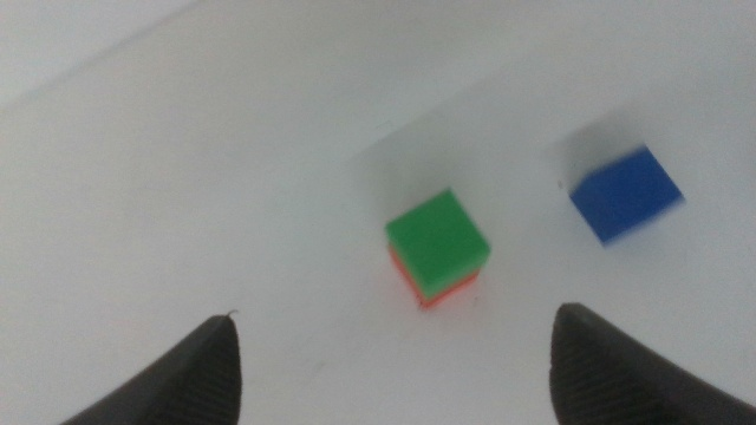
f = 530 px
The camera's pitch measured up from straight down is 19°.
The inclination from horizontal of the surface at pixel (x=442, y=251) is 4°.
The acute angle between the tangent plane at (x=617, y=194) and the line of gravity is 79°.
